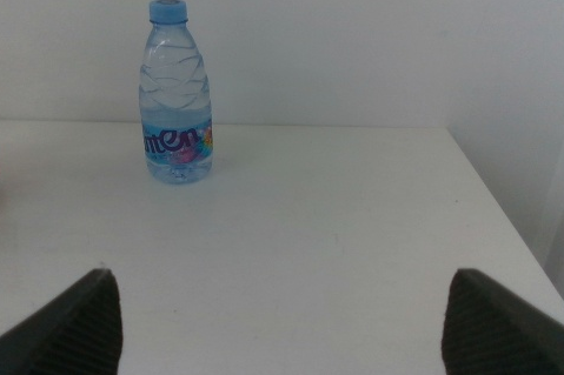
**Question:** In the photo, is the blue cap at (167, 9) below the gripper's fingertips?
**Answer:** No.

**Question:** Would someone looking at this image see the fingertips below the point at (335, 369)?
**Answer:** No.

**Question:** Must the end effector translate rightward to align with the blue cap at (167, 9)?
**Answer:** No.

